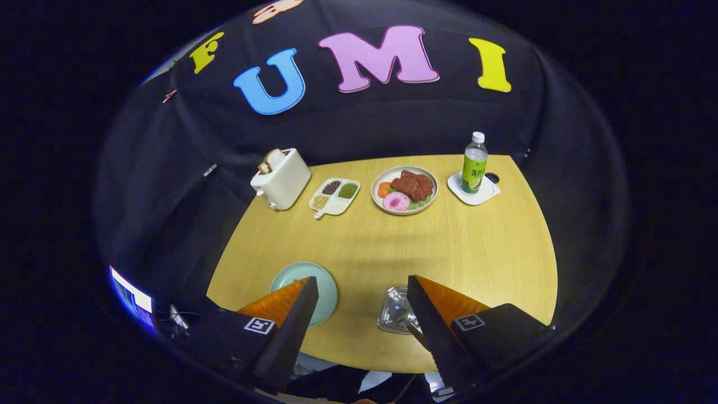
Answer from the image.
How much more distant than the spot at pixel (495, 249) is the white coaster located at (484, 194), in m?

0.103 meters

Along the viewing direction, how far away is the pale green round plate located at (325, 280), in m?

0.420 meters

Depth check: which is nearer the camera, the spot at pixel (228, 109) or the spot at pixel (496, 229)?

The spot at pixel (496, 229)

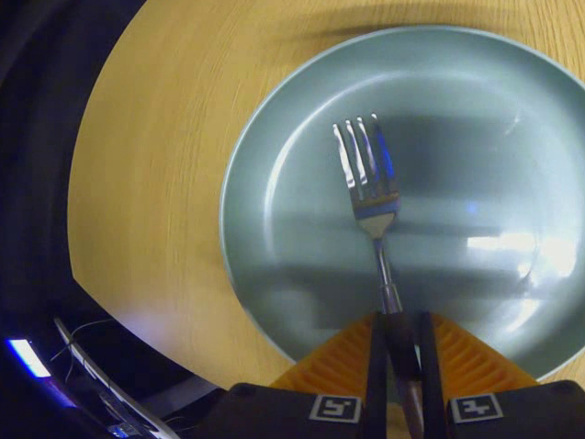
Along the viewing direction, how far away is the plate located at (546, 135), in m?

0.101 meters

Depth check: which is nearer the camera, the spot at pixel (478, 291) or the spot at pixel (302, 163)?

The spot at pixel (478, 291)

